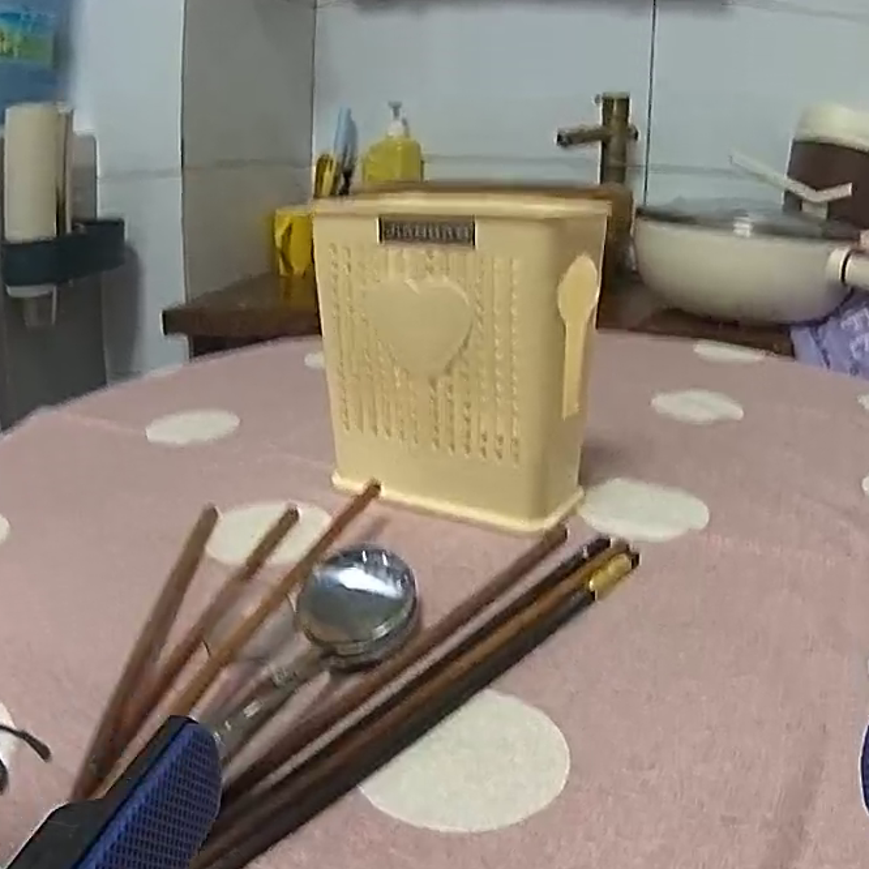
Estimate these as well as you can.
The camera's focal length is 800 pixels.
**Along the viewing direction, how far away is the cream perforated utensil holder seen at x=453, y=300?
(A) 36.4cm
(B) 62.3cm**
A

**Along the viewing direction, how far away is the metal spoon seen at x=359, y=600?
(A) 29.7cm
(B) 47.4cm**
A

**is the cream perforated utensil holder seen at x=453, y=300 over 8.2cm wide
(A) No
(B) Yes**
B

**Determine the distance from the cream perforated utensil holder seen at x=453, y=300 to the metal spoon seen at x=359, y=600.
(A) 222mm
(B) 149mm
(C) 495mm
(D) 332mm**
B

